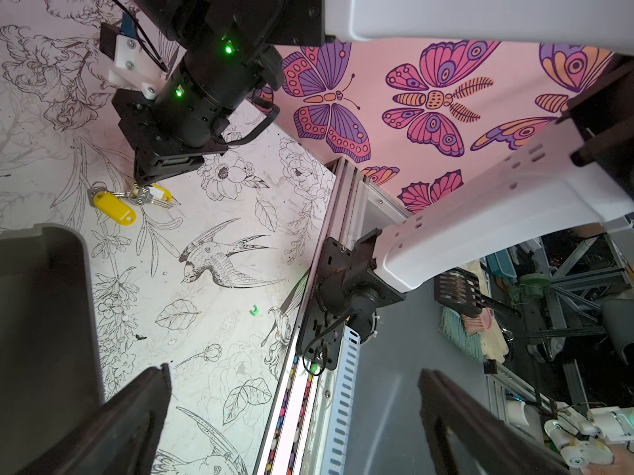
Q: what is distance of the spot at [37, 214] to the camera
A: That's 0.253 m.
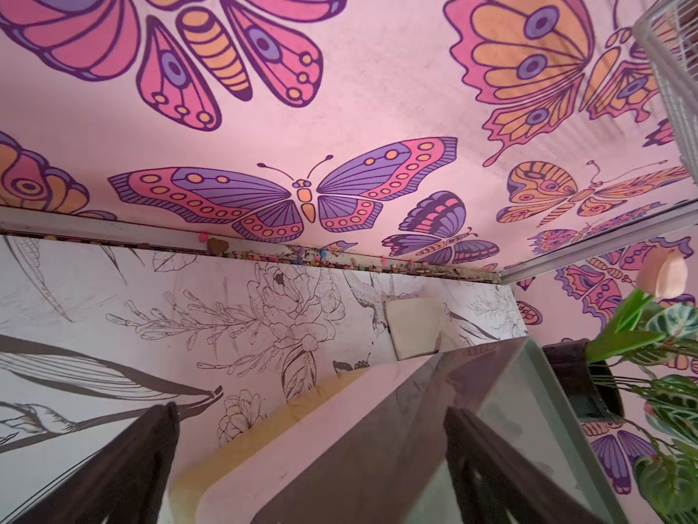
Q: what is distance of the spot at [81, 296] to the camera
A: That's 0.218 m.
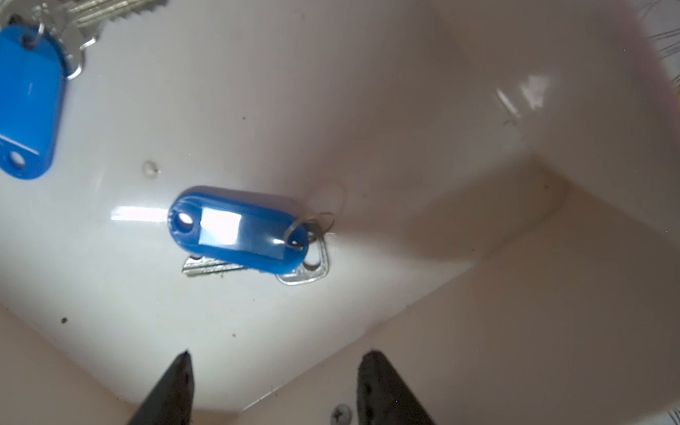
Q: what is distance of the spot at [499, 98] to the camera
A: That's 0.108 m.
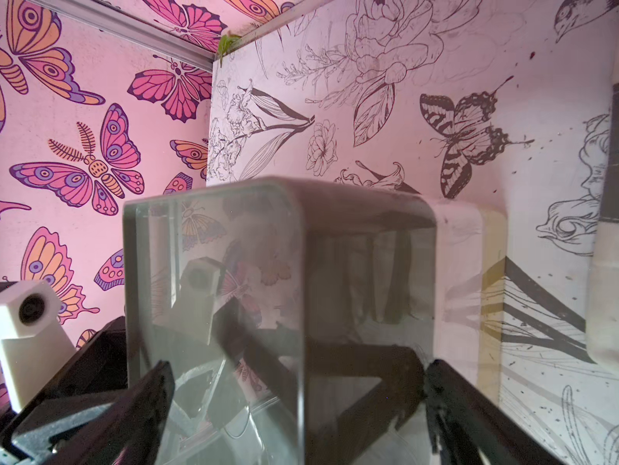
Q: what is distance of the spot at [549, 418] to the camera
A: That's 0.194 m.
